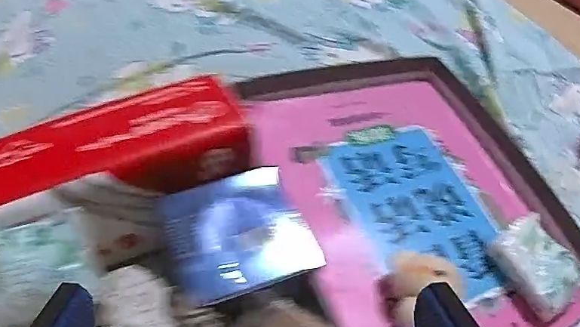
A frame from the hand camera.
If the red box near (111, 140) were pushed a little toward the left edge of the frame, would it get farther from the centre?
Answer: yes
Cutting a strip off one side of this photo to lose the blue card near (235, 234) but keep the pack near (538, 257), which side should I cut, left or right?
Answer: left
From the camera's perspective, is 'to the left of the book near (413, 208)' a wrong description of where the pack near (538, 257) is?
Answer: yes
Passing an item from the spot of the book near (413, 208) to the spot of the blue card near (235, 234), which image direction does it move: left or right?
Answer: left
